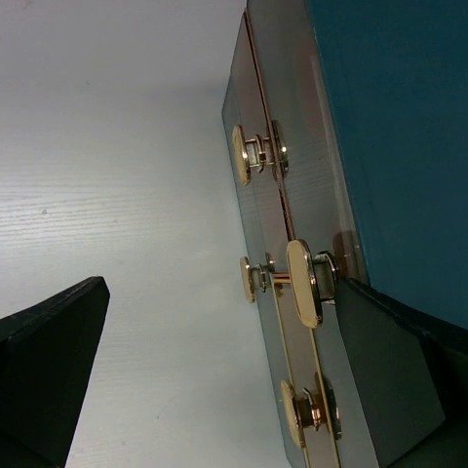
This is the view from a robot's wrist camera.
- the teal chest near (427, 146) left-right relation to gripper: right
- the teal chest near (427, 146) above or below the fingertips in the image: above
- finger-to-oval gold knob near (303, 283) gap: 4.0 centimetres
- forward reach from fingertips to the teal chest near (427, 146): 3.4 centimetres
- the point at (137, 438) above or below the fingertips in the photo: below
